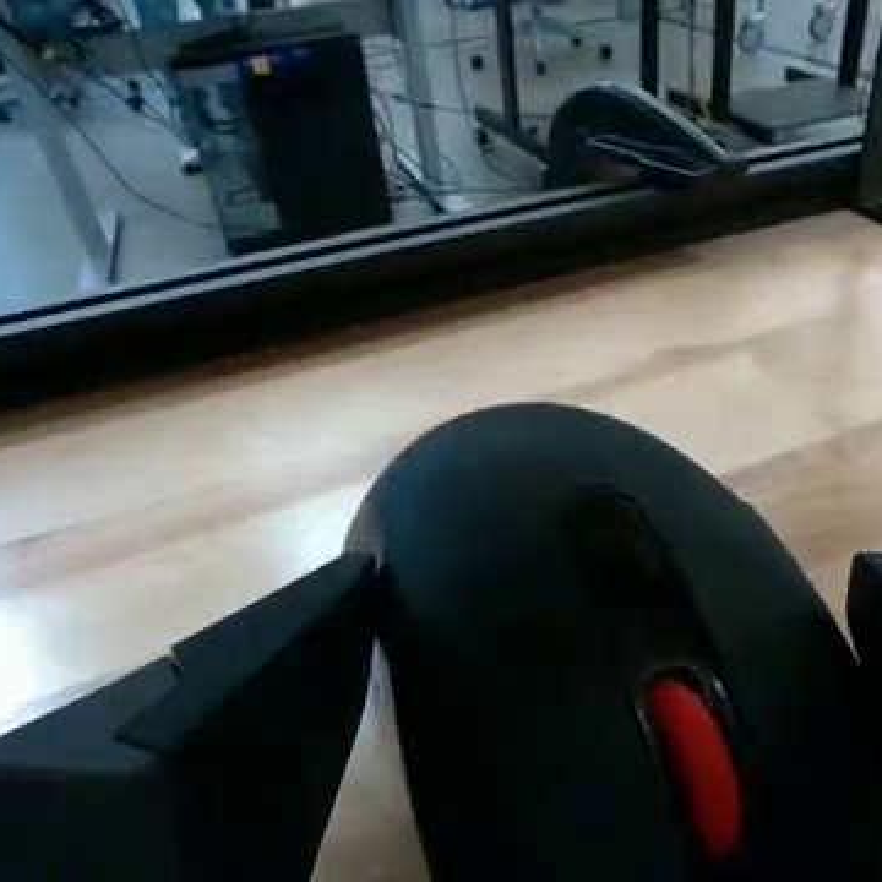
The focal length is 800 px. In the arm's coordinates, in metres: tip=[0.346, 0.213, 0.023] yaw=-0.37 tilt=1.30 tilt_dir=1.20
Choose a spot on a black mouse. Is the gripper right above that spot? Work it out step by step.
Black mouse: at (596, 623)
Going straight down, the gripper lands at: (616, 587)
Error right in the picture ≈ -0.004 m
Error up in the picture ≈ -0.015 m
Picture right, in the arm's axes = (cos(yaw), sin(yaw)) = (cos(-0.37), sin(-0.37)) = (0.932, -0.362)
Picture up, in the arm's axes = (-sin(yaw), cos(yaw)) = (0.362, 0.932)
Move = error right · picture right + error up · picture up = -0.004 · (0.932, -0.362) + (-0.015) · (0.362, 0.932) = (-0.009, -0.013) m
Goal = tip + move = (0.346, 0.213) + (-0.009, -0.013) = (0.337, 0.200) m
Distance to move = √((-0.009)² + (-0.013)²) = 0.016 m
Lined up (within 0.02 m)? 0.016 < 0.02, so yes
